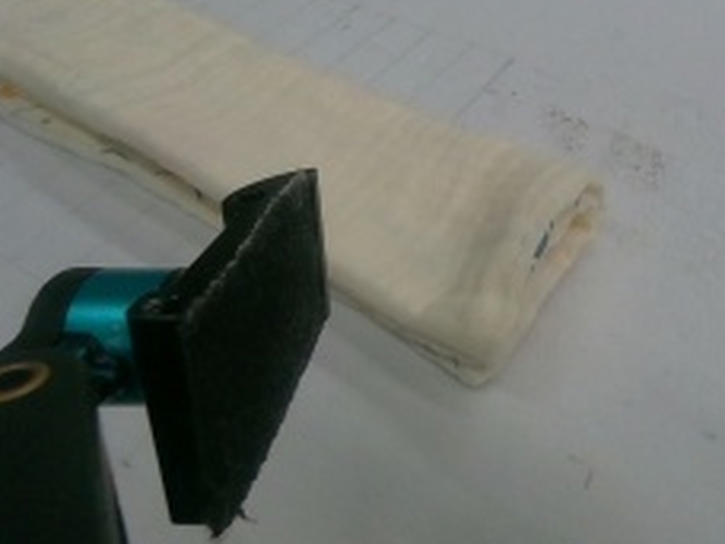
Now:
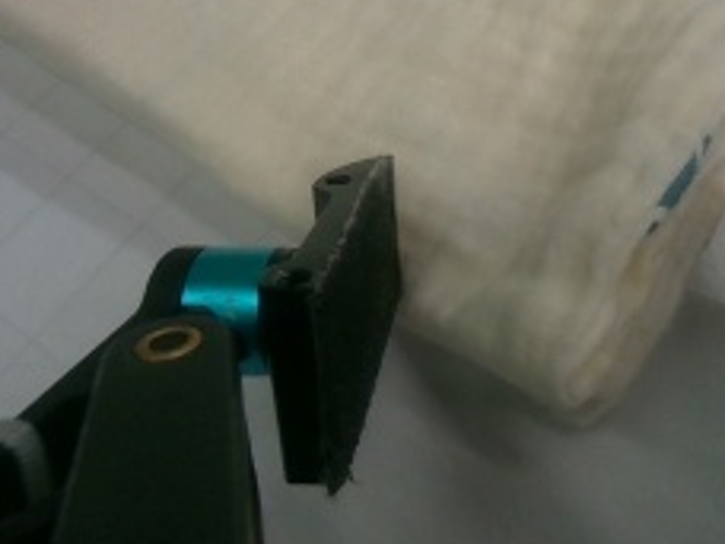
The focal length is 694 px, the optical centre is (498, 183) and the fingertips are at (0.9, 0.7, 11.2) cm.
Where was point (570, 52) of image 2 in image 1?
[479, 184]
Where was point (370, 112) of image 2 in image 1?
[365, 214]
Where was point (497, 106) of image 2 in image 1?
[437, 212]
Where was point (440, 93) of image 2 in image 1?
[405, 205]
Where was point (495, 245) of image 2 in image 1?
[439, 280]
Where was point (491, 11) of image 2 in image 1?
[436, 163]
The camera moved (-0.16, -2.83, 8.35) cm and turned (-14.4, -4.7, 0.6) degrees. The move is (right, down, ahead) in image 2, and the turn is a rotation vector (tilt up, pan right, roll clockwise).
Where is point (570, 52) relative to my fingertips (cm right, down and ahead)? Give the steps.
In image 1: (479, 184)
Lens distortion: small
Without the rotation = (479, 184) rotated by (14.4, 4.7, -0.6) degrees = (536, 6)
Disparity in y = 6 - 52 = -46 px
Pixels from centre = 6 - 183 = -177 px
Depth = (focal length · move down - pixels from centre · move ahead) / disparity = (694 · (-2.83) - (-177) · 8.35) / (-46) = (-1964.02 - (-1477.95)) / (-46) = -486.07 / (-46) = 10.6 cm
Right of the camera = (x - centre x) · depth / focal length = (570 - 498) · 10.6 / 694 = 1.1 cm
Down from the camera = (y - centre y) · depth / focal length = (52 - 183) · 10.6 / 694 = -2.0 cm
From the fingertips = (right, down, depth) - fingertips = (1.1, -2.0, 10.6) - (0.9, 0.7, 11.2) = (0.2, -2.7, -0.6) cm
Would closing now pinch that exact spot? no
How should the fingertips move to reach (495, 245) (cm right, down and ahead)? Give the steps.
In image 1: (439, 280)
Lens distortion: small
Without the rotation = (439, 280) rotated by (14.4, 4.7, -0.6) degrees = (497, 105)
Disparity in y = 105 - 245 = -140 px
Pixels from centre = 105 - 183 = -78 px
Depth = (focal length · move down - pixels from centre · move ahead) / disparity = (694 · (-2.83) - (-78) · 8.35) / (-140) = (-1964.02 - (-651.3)) / (-140) = -1312.72 / (-140) = 9.4 cm
Right of the camera = (x - centre x) · depth / focal length = (495 - 498) · 9.4 / 694 = 0.0 cm
Down from the camera = (y - centre y) · depth / focal length = (245 - 183) · 9.4 / 694 = 0.8 cm
From the fingertips = (right, down, depth) - fingertips = (0.0, 0.8, 9.4) - (0.9, 0.7, 11.2) = (-0.9, 0.1, -1.8) cm
Would closing now pinch that exact spot? yes
